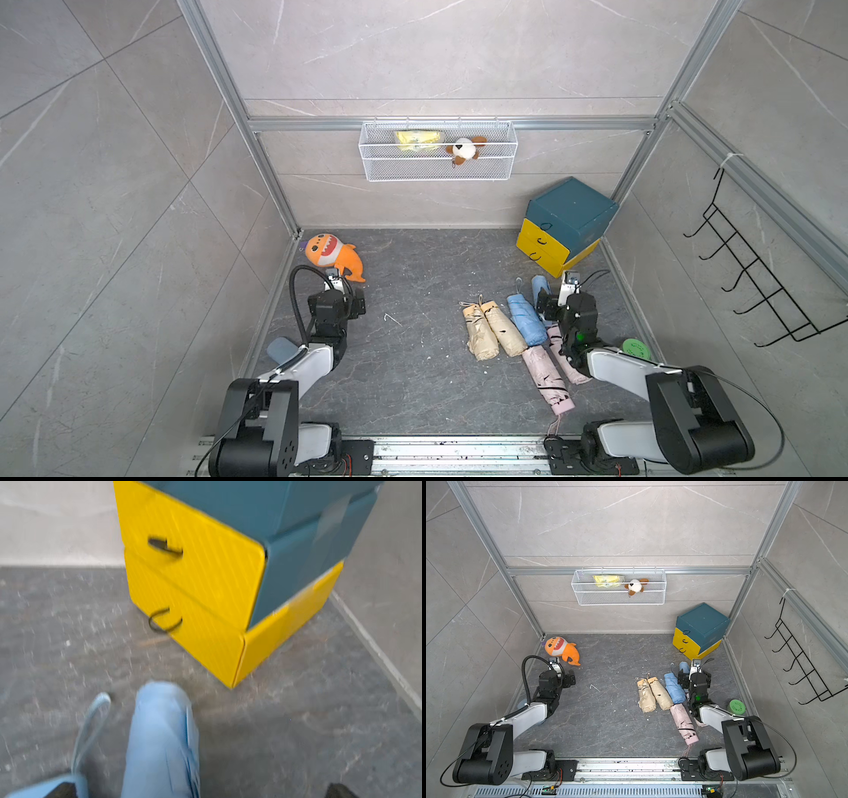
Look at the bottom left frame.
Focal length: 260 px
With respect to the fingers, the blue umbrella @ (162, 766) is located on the left.
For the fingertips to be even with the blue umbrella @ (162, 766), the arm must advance 0.05m.
